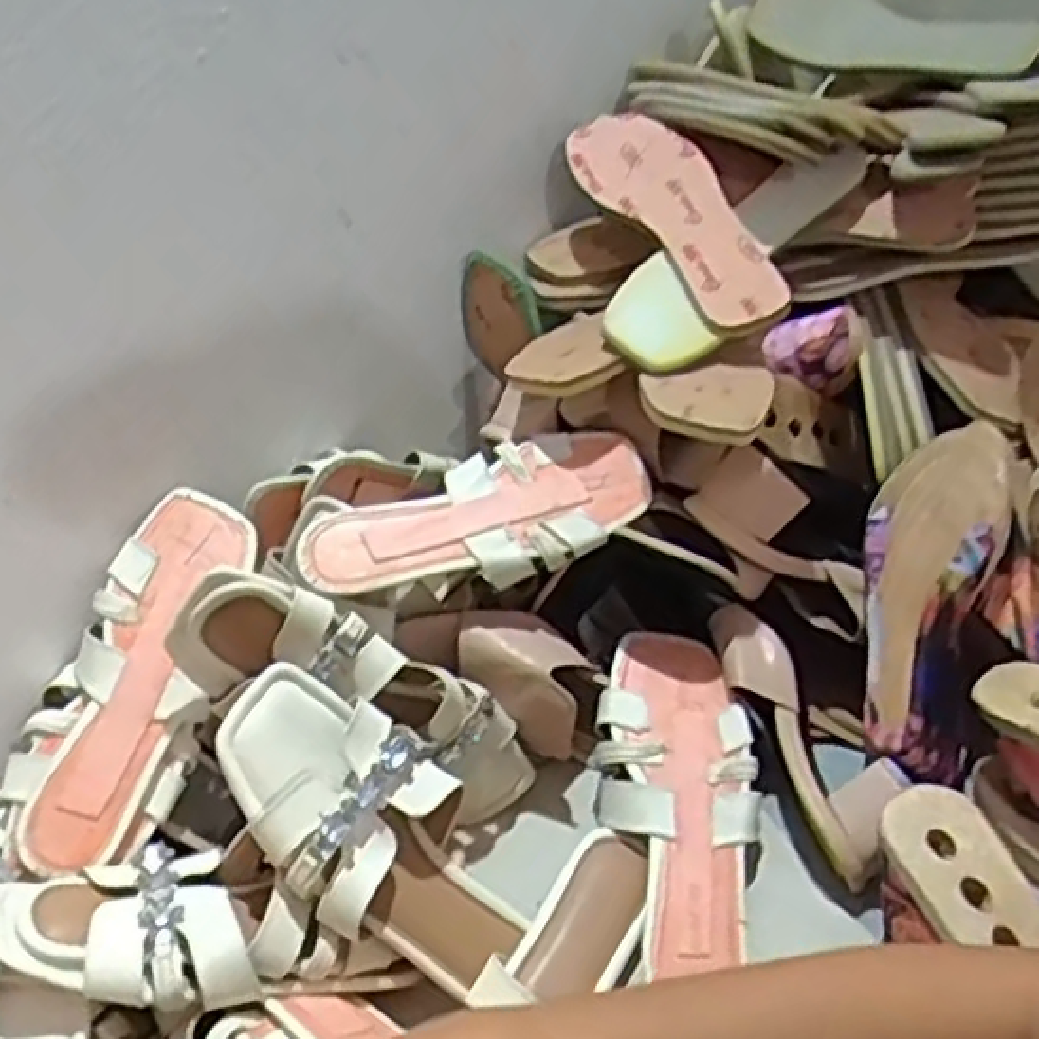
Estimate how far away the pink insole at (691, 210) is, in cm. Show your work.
Opposite edges: (593, 120), (781, 316)
Actual span ≈ 19.3 cm
Span in the image = √((781 − 593)² + (316 − 120)²) = 272 px
Focal length ≈ 1080 px
Distance = focal length × actual span ÷ span in the image = 1080 × 19.3 ÷ 272 = 76.6 cm
